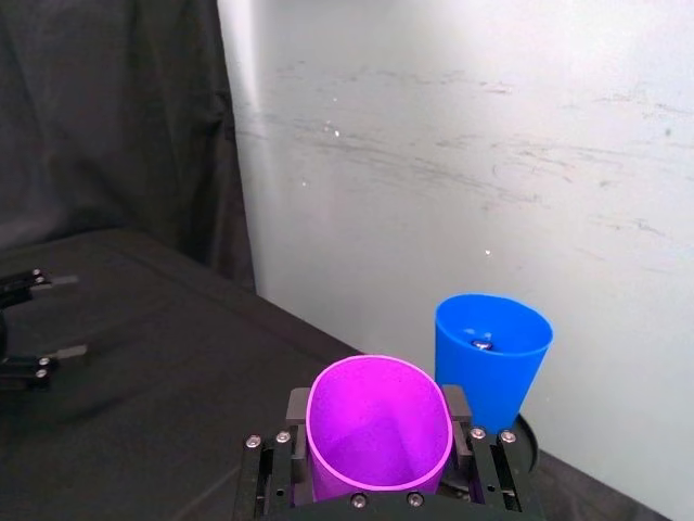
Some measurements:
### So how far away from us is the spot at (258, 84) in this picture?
887 millimeters

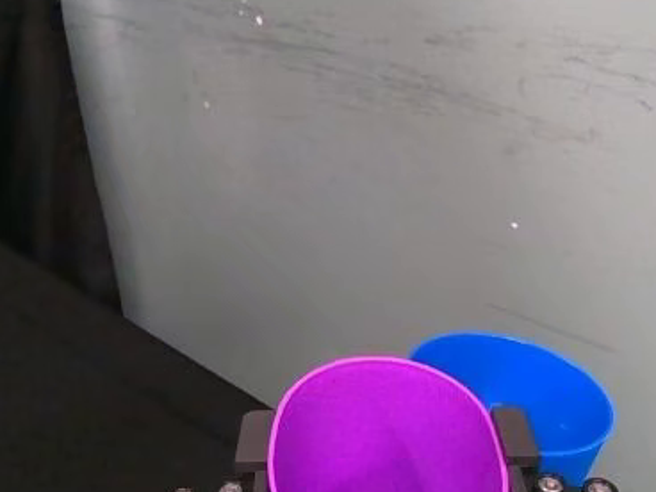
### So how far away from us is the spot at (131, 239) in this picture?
1053 millimeters

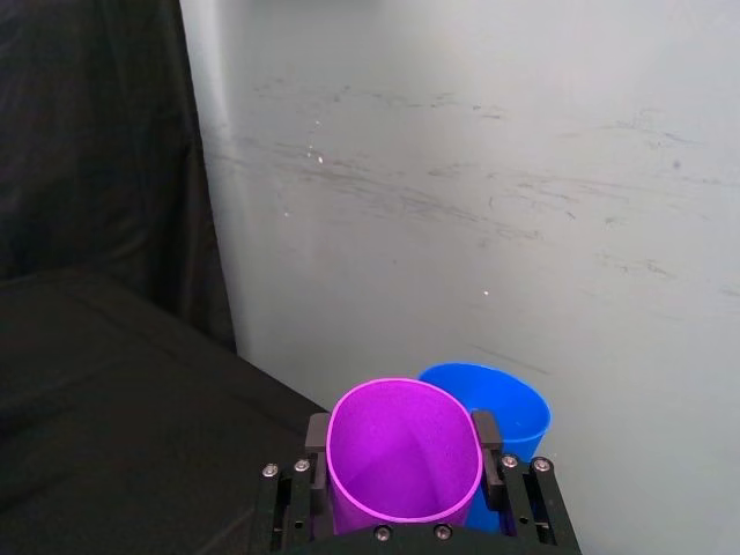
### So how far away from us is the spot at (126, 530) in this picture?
332 millimeters

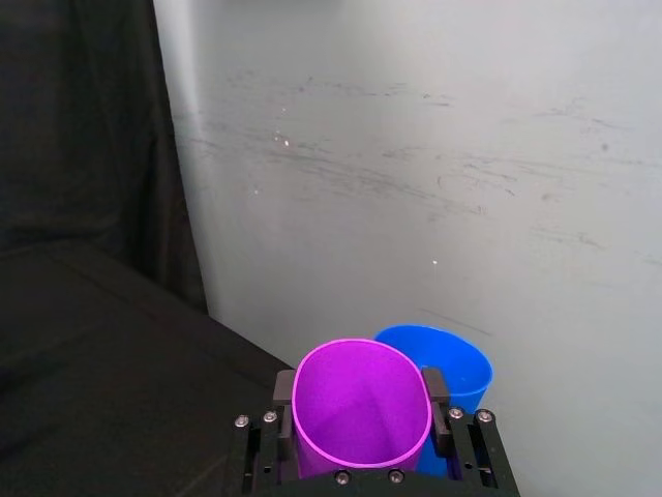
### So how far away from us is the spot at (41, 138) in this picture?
663 millimeters

